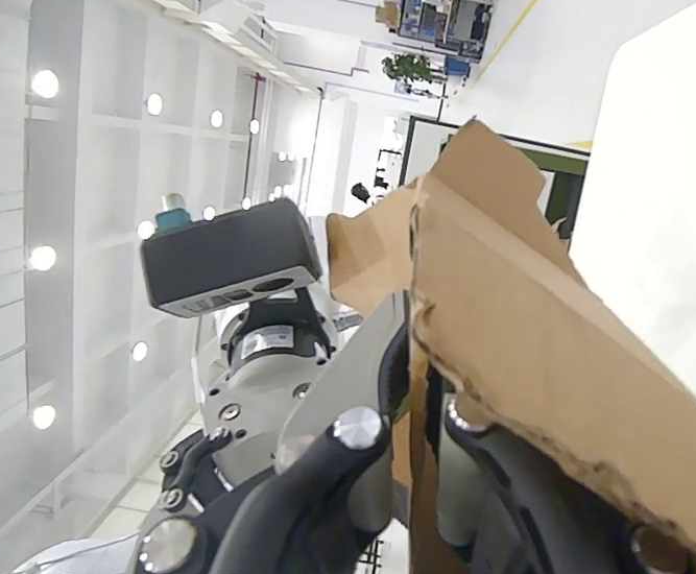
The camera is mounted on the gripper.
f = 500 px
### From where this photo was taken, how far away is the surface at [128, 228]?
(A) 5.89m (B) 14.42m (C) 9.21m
A

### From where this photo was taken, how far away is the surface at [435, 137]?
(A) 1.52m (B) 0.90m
A

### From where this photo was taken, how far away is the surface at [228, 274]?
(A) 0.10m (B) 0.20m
B

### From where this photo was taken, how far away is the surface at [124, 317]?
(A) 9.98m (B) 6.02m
B

